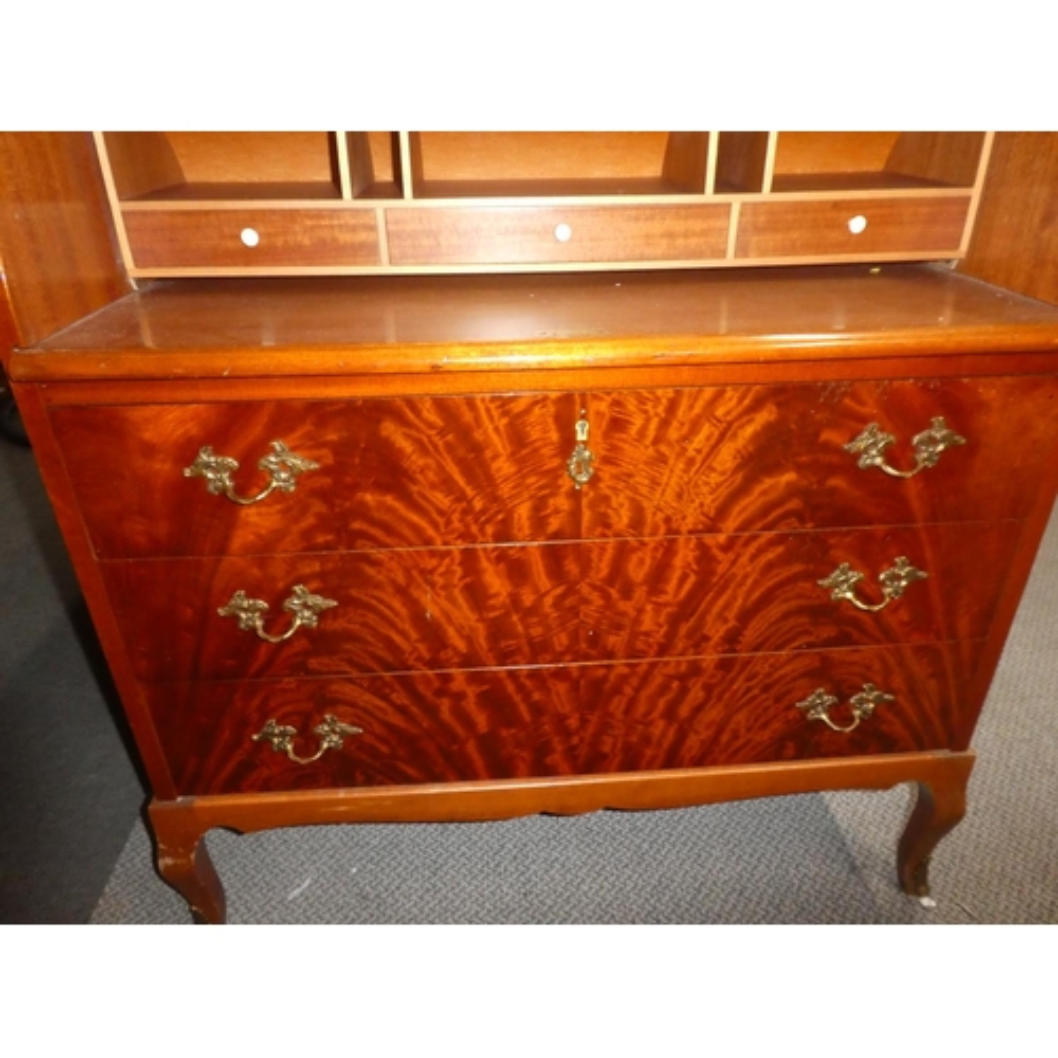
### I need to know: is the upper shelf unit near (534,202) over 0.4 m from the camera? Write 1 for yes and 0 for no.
1

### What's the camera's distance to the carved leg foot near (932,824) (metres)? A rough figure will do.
1.08 m

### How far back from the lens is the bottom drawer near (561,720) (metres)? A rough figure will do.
0.99 m

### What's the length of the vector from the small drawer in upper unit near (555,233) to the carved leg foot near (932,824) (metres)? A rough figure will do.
0.72 m

